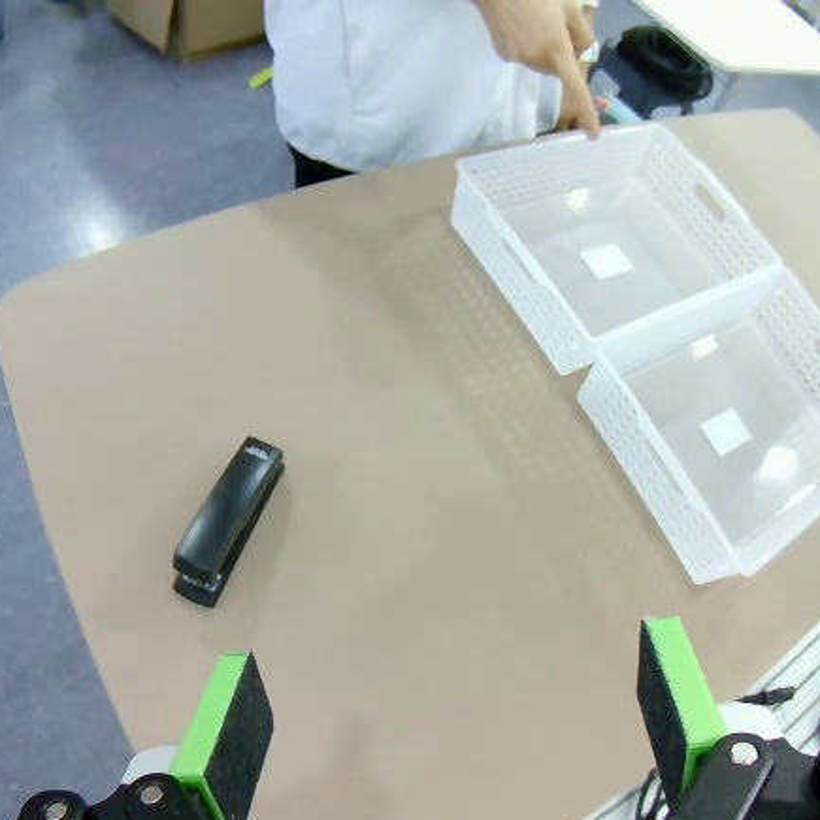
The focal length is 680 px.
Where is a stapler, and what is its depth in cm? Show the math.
Position in the image: (229, 521)
Edges: (185, 596), (263, 443)
Apparent size = sqrt((263 - 185)^2 + (596 - 443)^2) = 172 px
True size: about 11.9 cm
Distance from the camera = focal length * true size / apparent size = 680 * 11.9 / 172 = 47.0 cm
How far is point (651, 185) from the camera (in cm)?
70.2
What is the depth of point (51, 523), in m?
0.465
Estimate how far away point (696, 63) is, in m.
1.662
